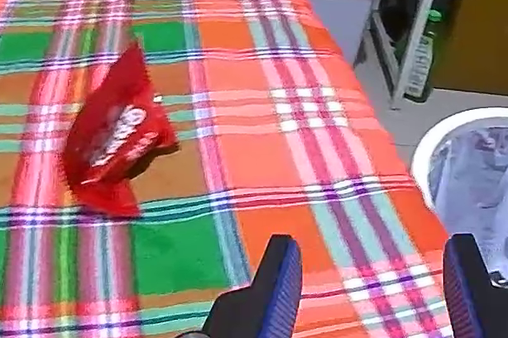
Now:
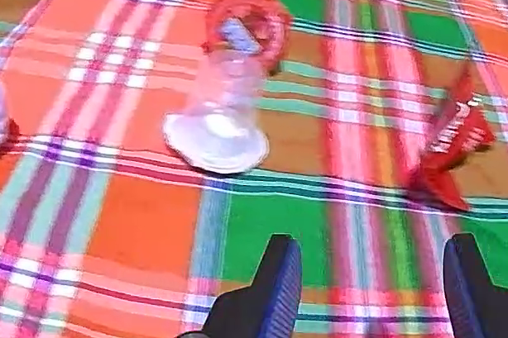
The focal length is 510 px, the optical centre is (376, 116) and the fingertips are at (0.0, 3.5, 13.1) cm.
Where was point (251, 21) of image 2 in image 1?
out of view
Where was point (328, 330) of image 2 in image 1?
out of view
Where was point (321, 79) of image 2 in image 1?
[26, 115]
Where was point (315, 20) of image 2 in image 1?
[38, 57]
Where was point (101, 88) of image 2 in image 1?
out of view
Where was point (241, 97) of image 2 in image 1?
out of view
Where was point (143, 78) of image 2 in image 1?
out of view
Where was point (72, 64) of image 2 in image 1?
out of view
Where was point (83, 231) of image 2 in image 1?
out of view
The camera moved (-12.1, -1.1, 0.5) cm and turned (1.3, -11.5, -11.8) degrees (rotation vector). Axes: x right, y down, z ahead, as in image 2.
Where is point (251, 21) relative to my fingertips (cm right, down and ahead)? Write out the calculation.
Match in image 1: out of view, so can't triangulate
Estimated depth ≈ 25.7 cm
Right of the camera ≈ -6.5 cm
Down from the camera ≈ -4.9 cm
Offset = (right, down, depth) - fingertips = (-6.5, -4.9, 25.7) - (0.0, 3.5, 13.1) = (-6.5, -8.4, 12.6) cm
Would the fingertips close on that exact spot? no
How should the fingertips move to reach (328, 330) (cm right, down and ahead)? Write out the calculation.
Match in image 1: out of view, so can't triangulate
Estimated depth ≈ 17.3 cm
Right of the camera ≈ -1.8 cm
Down from the camera ≈ 7.8 cm
Offset = (right, down, depth) - fingertips = (-1.8, 7.8, 17.3) - (0.0, 3.5, 13.1) = (-1.8, 4.3, 4.2) cm
Would the fingertips close on that exact spot? no
